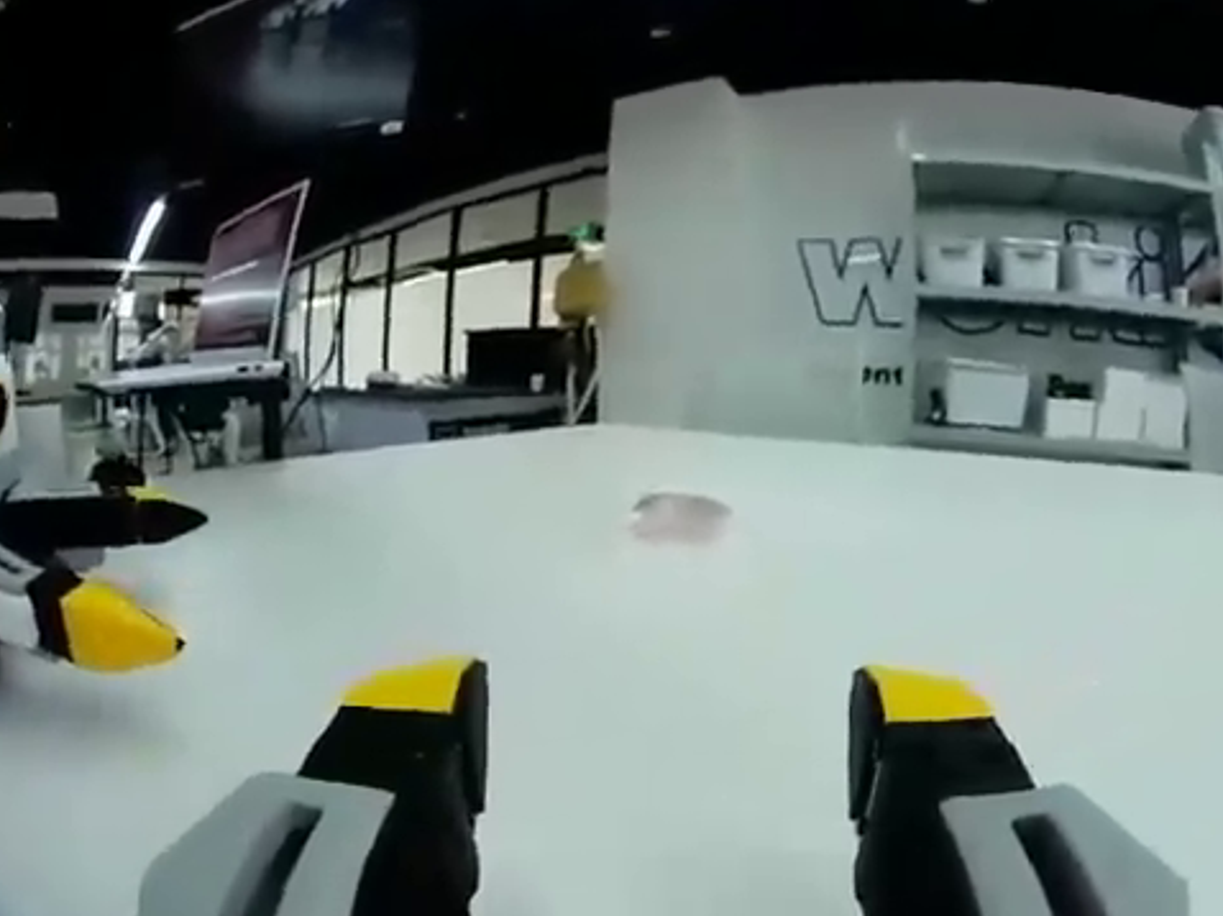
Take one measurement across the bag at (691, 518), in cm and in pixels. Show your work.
True size ≈ 7.7 cm
Endpoints: (630, 515), (727, 521)
Size in pixels = √((727 - 630)² + (521 - 515)²) = 97 px
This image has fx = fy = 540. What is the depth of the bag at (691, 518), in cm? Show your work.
Depth = focal length · true size / size in pixels = 540 · 7.7 / 97 = 42.9 cm
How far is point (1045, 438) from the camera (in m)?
1.780
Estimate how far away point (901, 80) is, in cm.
230.3
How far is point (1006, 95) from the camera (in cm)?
207.9
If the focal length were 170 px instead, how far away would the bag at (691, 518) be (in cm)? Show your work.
Depth = focal length · true size / size in pixels = 170 · 7.7 / 97 = 13.5 cm
